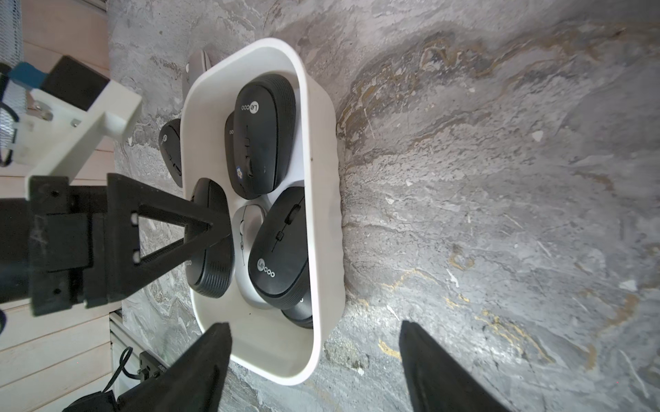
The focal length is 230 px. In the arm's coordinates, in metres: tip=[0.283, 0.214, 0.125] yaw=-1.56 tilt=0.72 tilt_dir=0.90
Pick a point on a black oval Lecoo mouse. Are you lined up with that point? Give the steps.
Black oval Lecoo mouse: at (209, 268)
Spot straight below the gripper: (396, 265)
Error right in the image ≈ -0.115 m
Error up in the image ≈ 0.001 m
Image right, in the arm's axes = (cos(yaw), sin(yaw)) = (cos(-1.56), sin(-1.56)) = (0.011, -1.000)
Image up, in the arm's axes = (-sin(yaw), cos(yaw)) = (1.000, 0.011)
Move = error right × image right + error up × image up = -0.115 × (0.011, -1.000) + 0.001 × (1.000, 0.011) = (0.000, 0.115) m
Goal = tip + move = (0.283, 0.214) + (0.000, 0.115) = (0.283, 0.329) m
Distance to move = √(0.000² + 0.115²) = 0.115 m
Lined up (within 0.02 m)? 0.115 ≥ 0.02, so no
